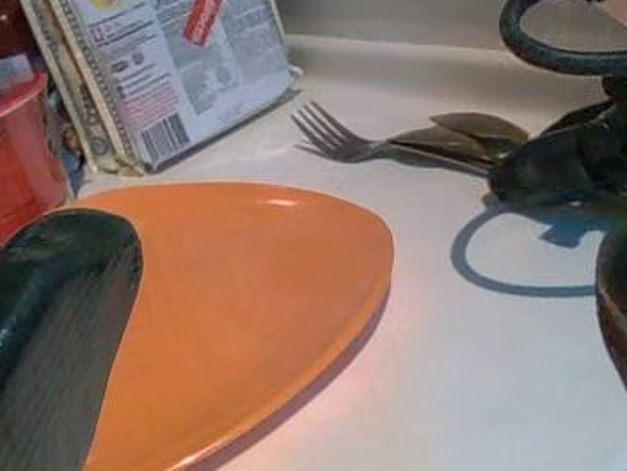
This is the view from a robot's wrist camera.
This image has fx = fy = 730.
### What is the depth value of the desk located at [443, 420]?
Approximately 23 cm.

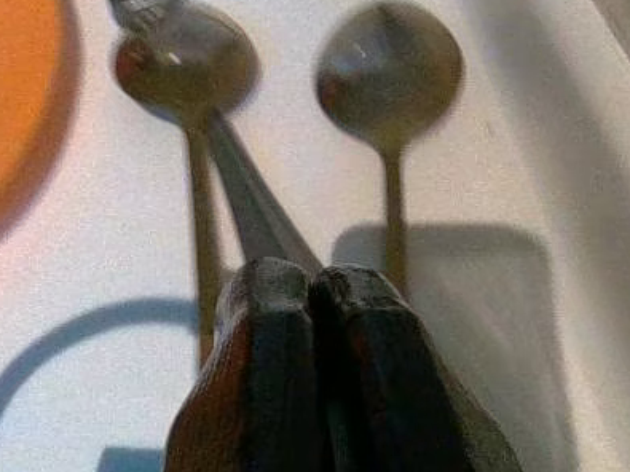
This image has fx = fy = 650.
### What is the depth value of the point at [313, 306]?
Approximately 9 cm.

